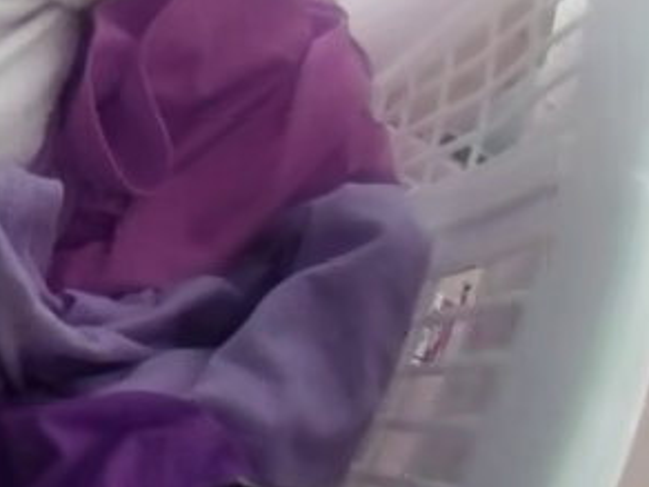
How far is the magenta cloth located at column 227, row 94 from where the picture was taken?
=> 0.316m.
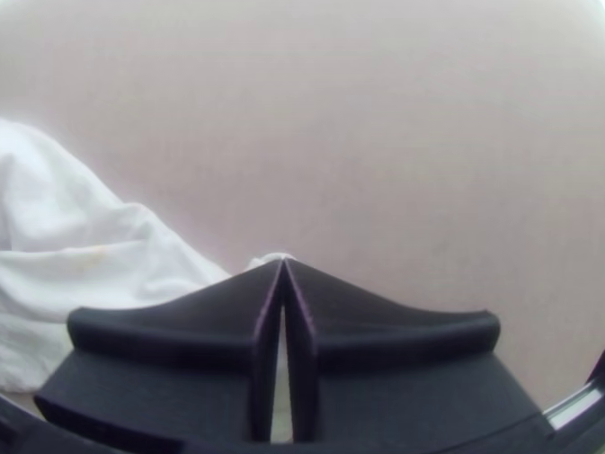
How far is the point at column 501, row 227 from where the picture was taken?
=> 0.163m.
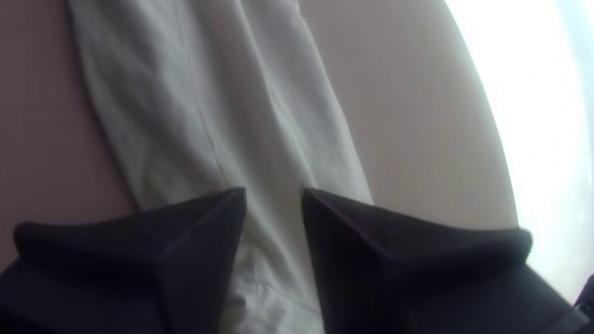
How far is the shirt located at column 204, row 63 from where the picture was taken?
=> 0.162m.
